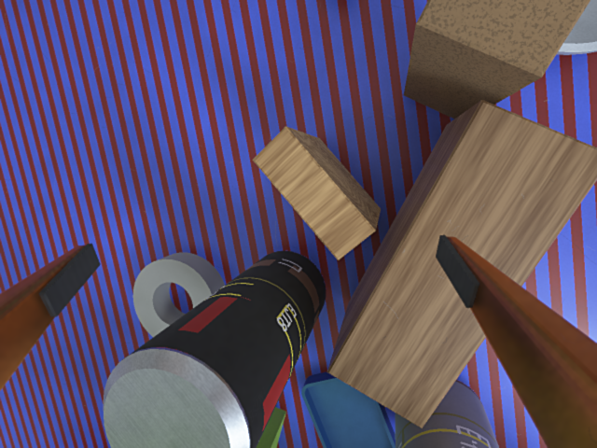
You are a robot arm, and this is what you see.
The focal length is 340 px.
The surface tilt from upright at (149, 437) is 90 degrees.
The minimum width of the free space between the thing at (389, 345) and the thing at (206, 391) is 1.5 centimeters.
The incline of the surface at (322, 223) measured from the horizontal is 0 degrees.
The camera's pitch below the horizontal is 72 degrees.
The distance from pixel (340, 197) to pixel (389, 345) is 6.3 centimeters.
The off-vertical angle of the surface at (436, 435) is 0 degrees.
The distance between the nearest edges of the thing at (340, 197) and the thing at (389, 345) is 1.0 centimeters.
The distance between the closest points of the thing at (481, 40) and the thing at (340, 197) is 5.1 centimeters.
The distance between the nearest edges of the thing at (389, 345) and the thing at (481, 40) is 0.4 centimeters.
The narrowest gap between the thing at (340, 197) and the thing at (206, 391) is 3.4 centimeters.
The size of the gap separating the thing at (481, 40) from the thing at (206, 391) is 11.2 centimeters.
